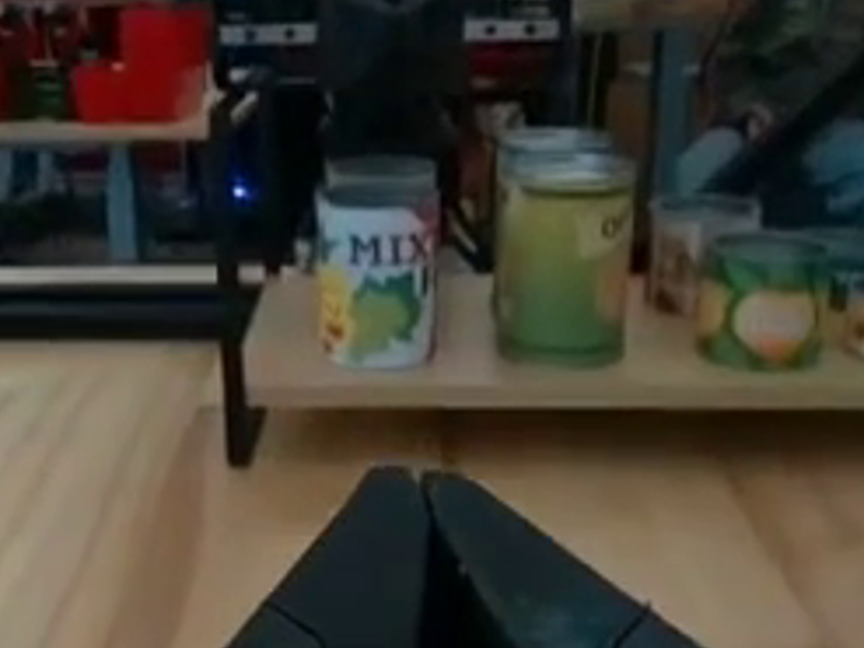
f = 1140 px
**Question:** If motion from the fruit can at (372, 257)'s position to the green-labelled can at (564, 218)'s position continued one more equal step, would it end up to the left or right of the green-labelled can at (564, 218)?
**Answer:** Right.

**Question:** To tow the green-labelled can at (564, 218) closer to the centre of the photo, which side of it should the rope be tied to, left or right?
**Answer:** Left.

